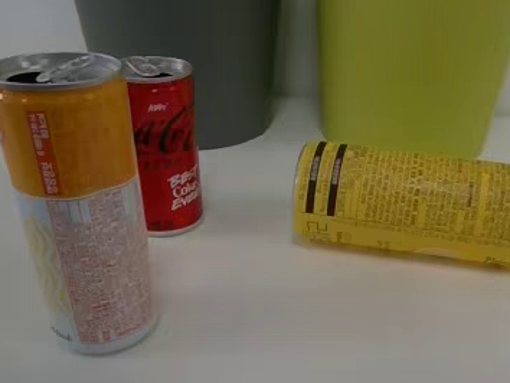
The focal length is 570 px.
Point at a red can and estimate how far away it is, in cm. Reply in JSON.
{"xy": [163, 117], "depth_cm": 33.3}
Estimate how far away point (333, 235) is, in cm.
35.7
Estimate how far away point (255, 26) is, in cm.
47.2
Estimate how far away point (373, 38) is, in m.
0.443
